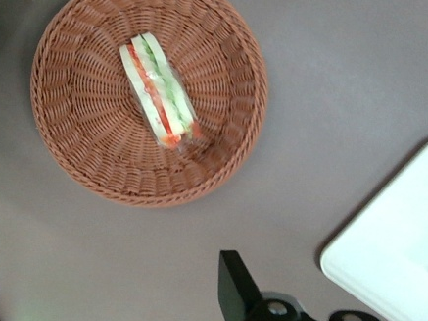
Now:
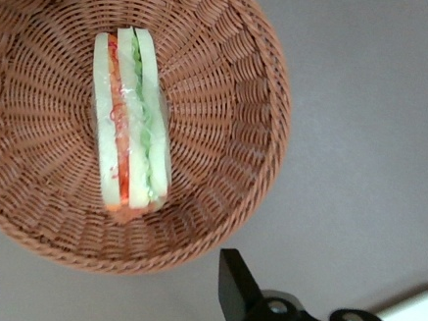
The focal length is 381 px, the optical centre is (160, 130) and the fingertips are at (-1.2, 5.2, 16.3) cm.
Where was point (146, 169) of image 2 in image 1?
[176, 111]
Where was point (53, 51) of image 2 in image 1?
[96, 69]
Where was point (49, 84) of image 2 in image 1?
[101, 92]
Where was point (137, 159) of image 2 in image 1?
[169, 108]
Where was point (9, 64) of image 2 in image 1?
[71, 89]
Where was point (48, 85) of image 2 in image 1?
[100, 93]
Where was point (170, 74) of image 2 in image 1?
[175, 55]
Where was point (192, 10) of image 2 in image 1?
[173, 9]
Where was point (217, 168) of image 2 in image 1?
[230, 107]
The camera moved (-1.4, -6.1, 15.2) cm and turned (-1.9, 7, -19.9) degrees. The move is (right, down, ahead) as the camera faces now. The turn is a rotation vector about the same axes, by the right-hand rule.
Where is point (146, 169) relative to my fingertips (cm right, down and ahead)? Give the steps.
In image 1: (176, 111)
Lens distortion: small
With the camera's turn undone = (176, 111) rotated by (1.9, -7, 19.9) degrees = (138, 97)
Shift in y = 97 - 169 = -72 px
Pixels from centre = 97 - 130 = -33 px
Depth = (focal length × move down - pixels from centre × move ahead) / shift = (381 × (-6.1) - (-33) × 15.2) / (-72) = (-2324.1 - (-501.6)) / (-72) = -1822.5 / (-72) = 25.3 cm
Right of the camera = (x - centre x) × depth / focal length = (146 - 160) × 25.3 / 381 = -0.9 cm
Down from the camera = (y - centre y) × depth / focal length = (169 - 130) × 25.3 / 381 = 2.6 cm
From the fingertips = (right, down, depth) - fingertips = (-0.9, 2.6, 25.3) - (-1.2, 5.2, 16.3) = (0.3, -2.6, 9.0) cm
Is that point where the fingertips would close? no
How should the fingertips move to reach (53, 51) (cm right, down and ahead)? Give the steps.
In image 1: (96, 69)
Lens distortion: small
With the camera's turn undone = (96, 69) rotated by (1.9, -7, 19.9) degrees = (75, 28)
Shift in y = 28 - 51 = -23 px
Pixels from centre = 28 - 130 = -102 px
Depth = (focal length × move down - pixels from centre × move ahead) / shift = (381 × (-6.1) - (-102) × 15.2) / (-23) = (-2324.1 - (-1550.4)) / (-23) = -773.7 / (-23) = 33.6 cm
Right of the camera = (x - centre x) × depth / focal length = (53 - 160) × 33.6 / 381 = -9.4 cm
Down from the camera = (y - centre y) × depth / focal length = (51 - 130) × 33.6 / 381 = -7.0 cm
From the fingertips = (right, down, depth) - fingertips = (-9.4, -7.0, 33.6) - (-1.2, 5.2, 16.3) = (-8.2, -12.2, 17.3) cm
Is that point where the fingertips would close? no
